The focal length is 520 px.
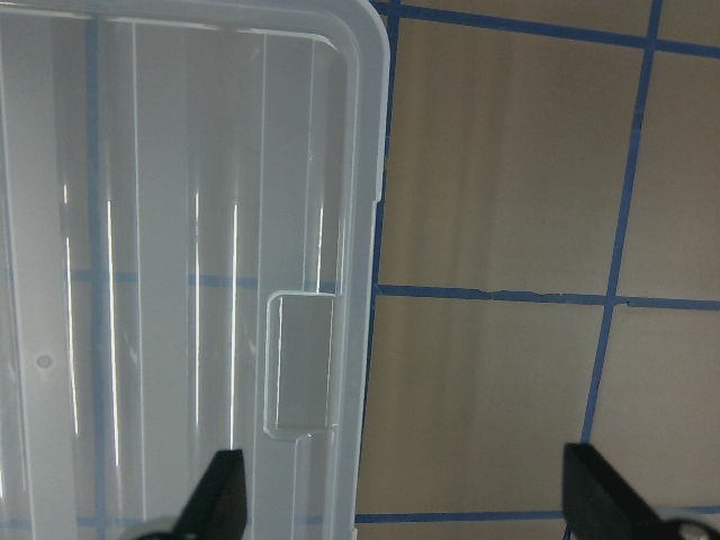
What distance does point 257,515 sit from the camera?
51.7cm

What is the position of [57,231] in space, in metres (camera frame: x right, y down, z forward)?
(-0.254, -0.032, 0.435)

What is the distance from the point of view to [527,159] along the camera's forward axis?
0.47m

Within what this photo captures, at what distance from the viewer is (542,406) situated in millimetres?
533

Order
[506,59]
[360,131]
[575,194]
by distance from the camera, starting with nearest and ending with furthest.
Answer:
[360,131]
[506,59]
[575,194]

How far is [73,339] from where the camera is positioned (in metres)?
0.46

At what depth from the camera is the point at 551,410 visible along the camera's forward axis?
21.05 inches

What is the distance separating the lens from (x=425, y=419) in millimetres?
518

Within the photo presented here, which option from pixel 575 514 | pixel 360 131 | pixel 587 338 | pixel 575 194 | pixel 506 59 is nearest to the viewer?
pixel 575 514

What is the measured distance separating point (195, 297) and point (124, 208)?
0.10 metres

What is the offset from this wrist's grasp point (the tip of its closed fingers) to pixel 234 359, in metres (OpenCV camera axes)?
(-0.129, 0.024, 0.319)

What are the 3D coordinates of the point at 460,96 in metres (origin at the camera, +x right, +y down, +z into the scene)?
(0.085, -0.151, 0.455)

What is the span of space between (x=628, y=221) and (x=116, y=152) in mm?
465

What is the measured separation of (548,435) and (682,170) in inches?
11.52

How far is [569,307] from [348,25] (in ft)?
1.22

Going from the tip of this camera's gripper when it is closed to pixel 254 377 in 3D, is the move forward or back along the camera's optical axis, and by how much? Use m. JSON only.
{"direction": "forward", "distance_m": 0.326}

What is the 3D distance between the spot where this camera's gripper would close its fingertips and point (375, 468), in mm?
389

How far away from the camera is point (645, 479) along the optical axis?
1.869 ft

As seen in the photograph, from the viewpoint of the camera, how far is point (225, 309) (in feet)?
1.54

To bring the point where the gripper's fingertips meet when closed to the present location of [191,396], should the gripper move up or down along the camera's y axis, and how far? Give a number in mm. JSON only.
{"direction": "down", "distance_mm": 59}

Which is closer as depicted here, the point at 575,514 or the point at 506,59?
the point at 575,514

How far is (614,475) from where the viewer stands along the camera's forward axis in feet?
0.41

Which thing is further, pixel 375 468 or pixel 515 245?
pixel 375 468

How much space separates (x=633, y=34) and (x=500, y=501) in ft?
1.55

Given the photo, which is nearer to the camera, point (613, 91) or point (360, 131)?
point (360, 131)

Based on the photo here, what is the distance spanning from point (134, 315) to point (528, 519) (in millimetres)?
453

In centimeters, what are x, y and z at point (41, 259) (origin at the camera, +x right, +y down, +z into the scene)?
(-26.9, -0.9, 43.8)
